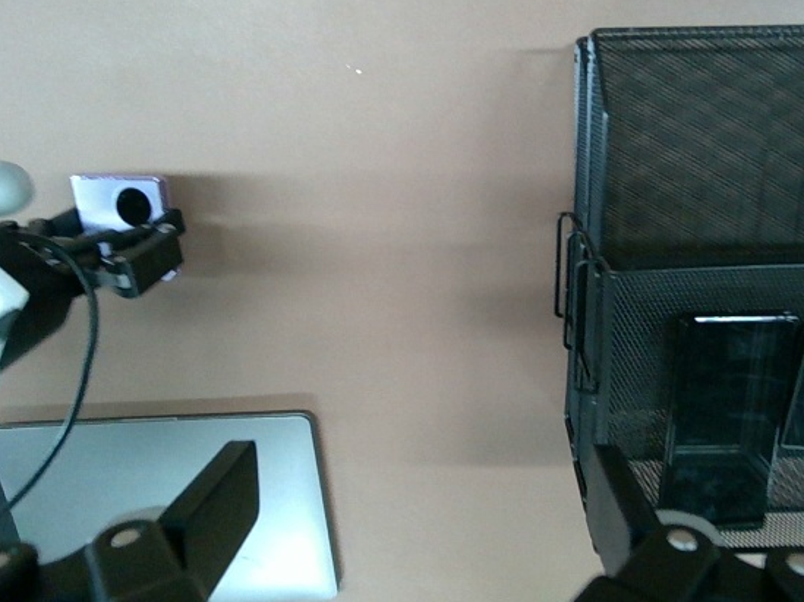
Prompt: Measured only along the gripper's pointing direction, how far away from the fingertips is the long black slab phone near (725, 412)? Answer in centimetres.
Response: The long black slab phone near (725, 412) is 18.8 cm ahead.

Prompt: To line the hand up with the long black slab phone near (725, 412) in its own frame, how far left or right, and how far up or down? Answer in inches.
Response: The in-plane displacement from the gripper axis to the long black slab phone near (725, 412) amounts to 7.0 in right and 2.5 in down.

